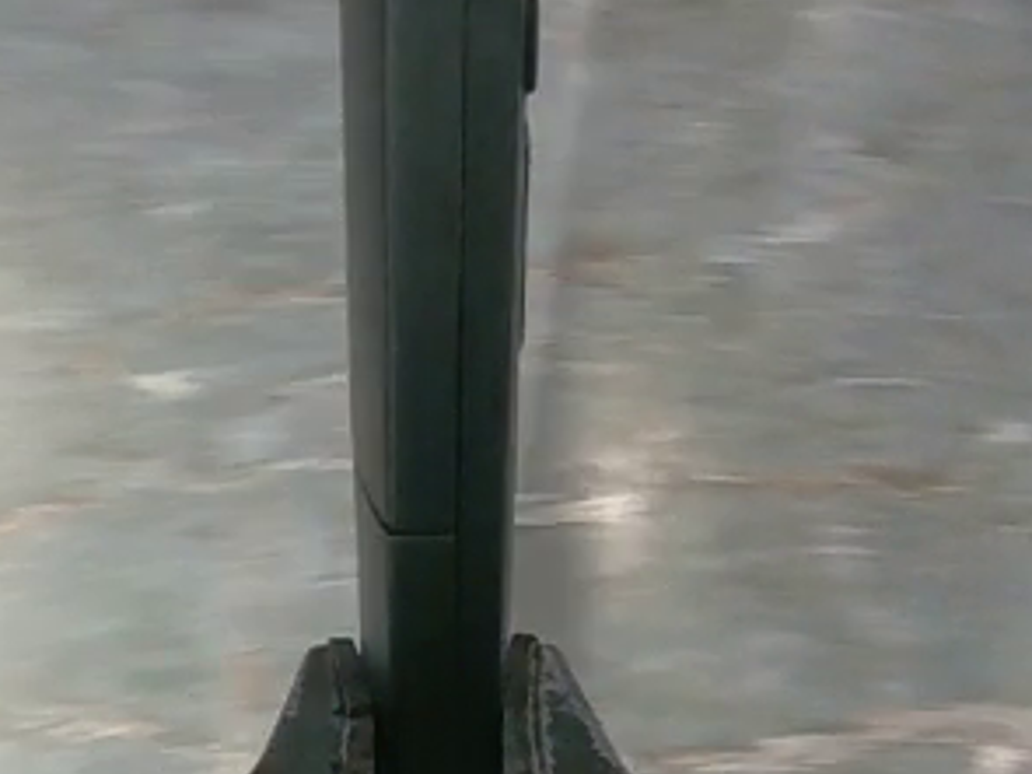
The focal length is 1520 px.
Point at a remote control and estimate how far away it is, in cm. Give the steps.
Location: (439, 187)
Opposite edges: (351, 339), (519, 339)
Apparent size = 519 - 351 = 168 px
True size: about 1.2 cm
Distance = focal length * true size / apparent size = 1520 * 1.2 / 168 = 10.9 cm
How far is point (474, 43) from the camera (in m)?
0.09
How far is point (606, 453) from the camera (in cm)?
19.9
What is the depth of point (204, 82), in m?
0.19
